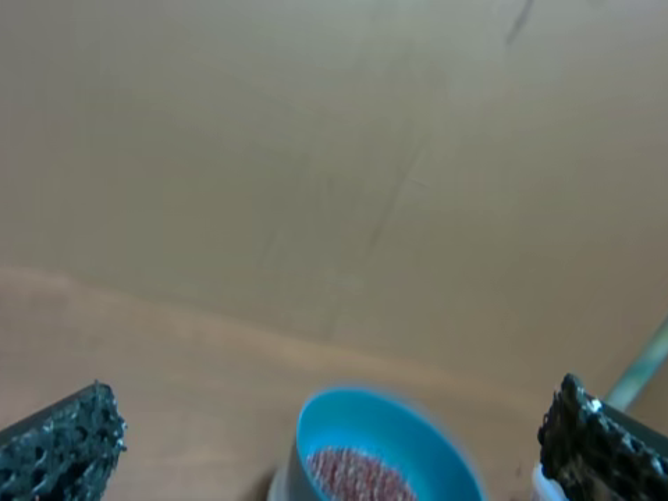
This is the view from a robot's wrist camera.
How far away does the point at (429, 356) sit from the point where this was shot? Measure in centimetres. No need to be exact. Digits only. 78
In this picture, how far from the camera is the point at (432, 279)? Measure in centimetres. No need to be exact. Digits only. 73
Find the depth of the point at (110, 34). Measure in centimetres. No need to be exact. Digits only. 50
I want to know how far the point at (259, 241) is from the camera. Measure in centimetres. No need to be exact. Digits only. 64
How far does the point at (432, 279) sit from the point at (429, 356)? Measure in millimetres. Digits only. 148
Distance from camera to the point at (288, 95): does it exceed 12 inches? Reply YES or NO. YES
